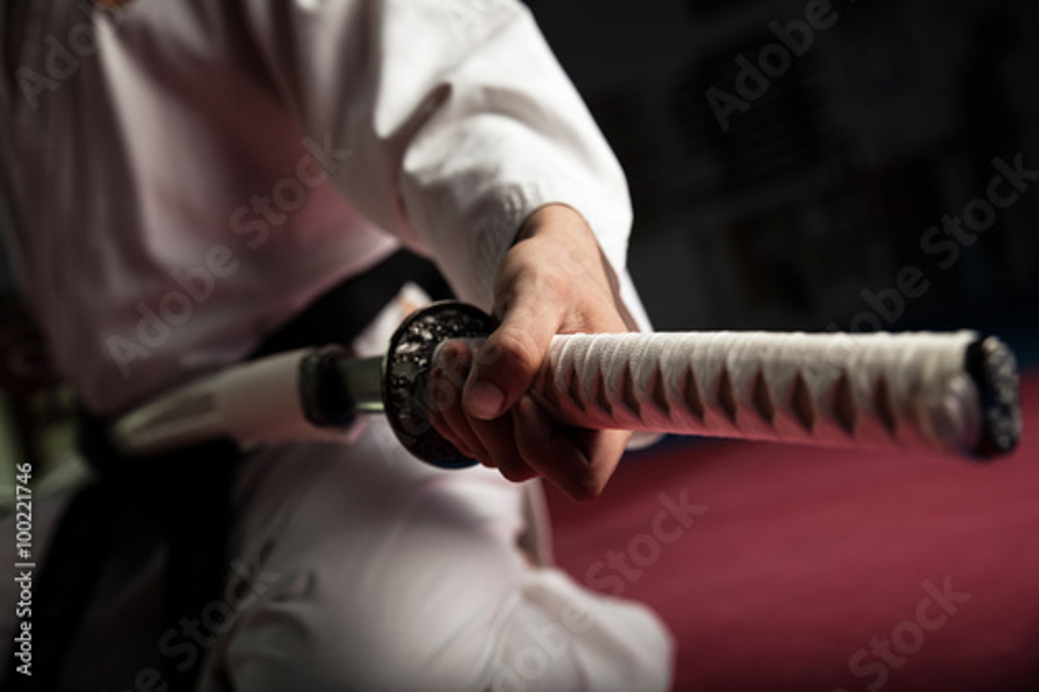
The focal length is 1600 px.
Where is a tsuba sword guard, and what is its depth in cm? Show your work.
Pixel: (418, 373)
Edges: (412, 454), (439, 302)
Size in pixels = sqrt((439 - 412)^2 + (454 - 302)^2) = 154 px
Actual size: about 7.7 cm
Distance from the camera = focal length * actual size / size in pixels = 1600 * 7.7 / 154 = 80.0 cm
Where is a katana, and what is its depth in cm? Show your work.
Pixel: (624, 389)
Edges: (119, 420), (1017, 383)
Size in pixels = sqrt((1017 - 119)^2 + (420 - 383)^2) = 899 px
Actual size: about 37.1 cm
Distance from the camera = focal length * actual size / size in pixels = 1600 * 37.1 / 899 = 66.0 cm
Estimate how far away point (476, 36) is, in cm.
103.0
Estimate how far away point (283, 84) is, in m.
1.123
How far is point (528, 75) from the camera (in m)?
0.988
